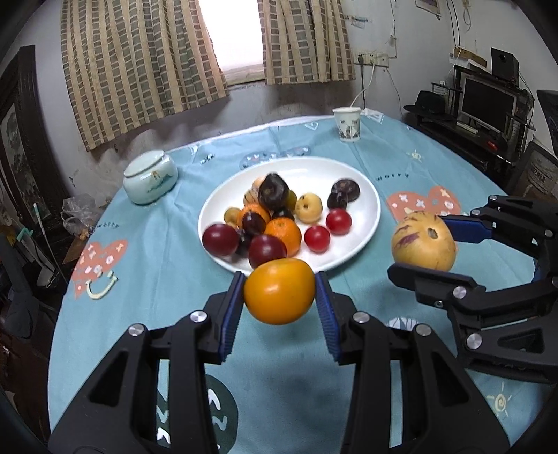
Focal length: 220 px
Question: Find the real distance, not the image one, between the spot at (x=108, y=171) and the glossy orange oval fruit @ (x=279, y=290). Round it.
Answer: Around 56 inches

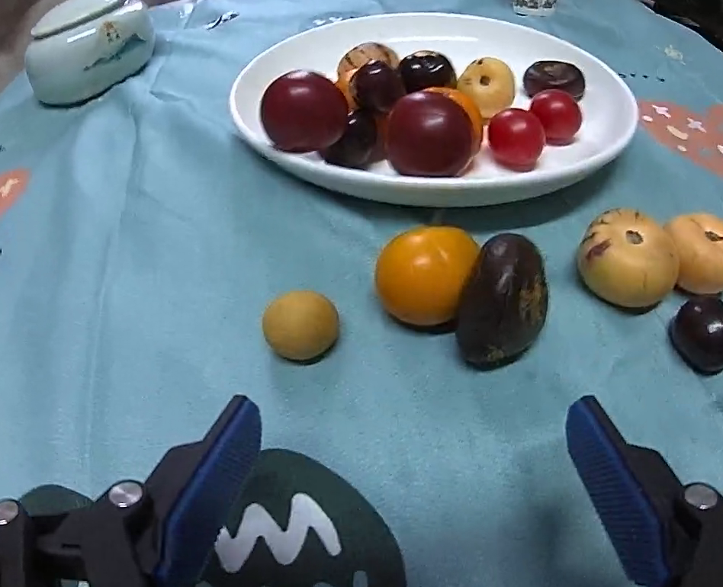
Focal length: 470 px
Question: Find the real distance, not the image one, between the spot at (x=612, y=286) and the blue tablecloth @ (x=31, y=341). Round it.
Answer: Around 10 inches

